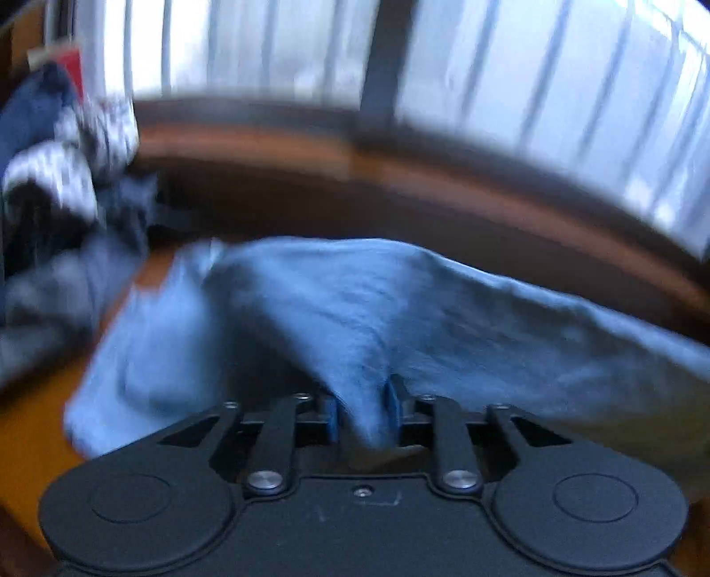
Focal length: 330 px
What's the z-distance of the spot at pixel (462, 186) from the camera (millimeters)? Leave out the unit. 423
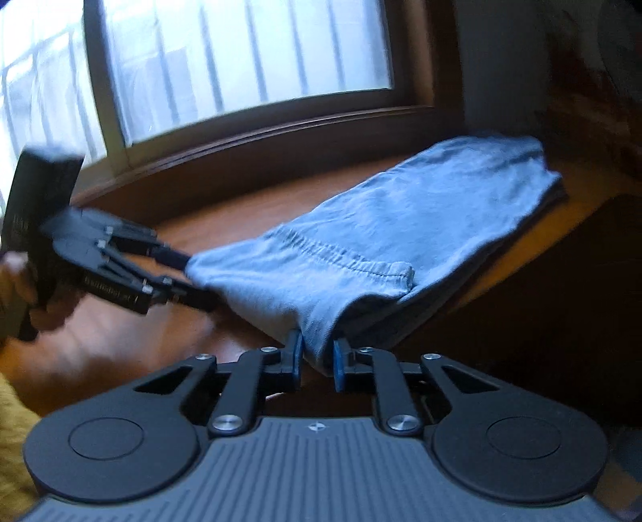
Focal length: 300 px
What's the z-distance of the spot at pixel (153, 149) from the camera (millimeters)? Leave out the unit. 448
